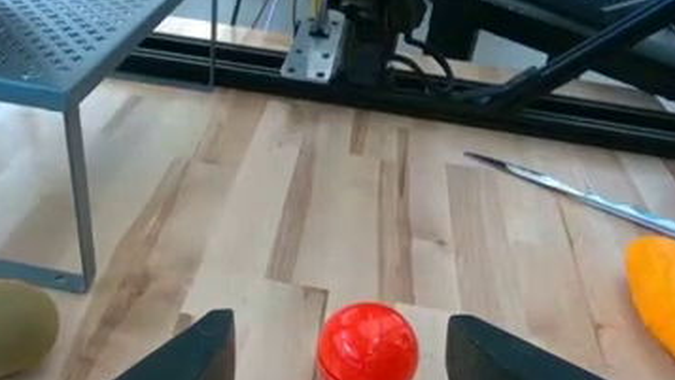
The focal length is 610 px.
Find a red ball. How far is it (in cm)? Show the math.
Position in the image: (367, 339)
Opposite edges: (318, 353), (418, 353)
Apparent size = 418 - 318 = 100 px
True size ≈ 5.2 cm
Depth = focal length × true size / apparent size = 610 × 5.2 / 100 = 31.7 cm
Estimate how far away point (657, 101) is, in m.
0.722
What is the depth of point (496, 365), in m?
0.086
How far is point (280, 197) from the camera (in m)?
0.483
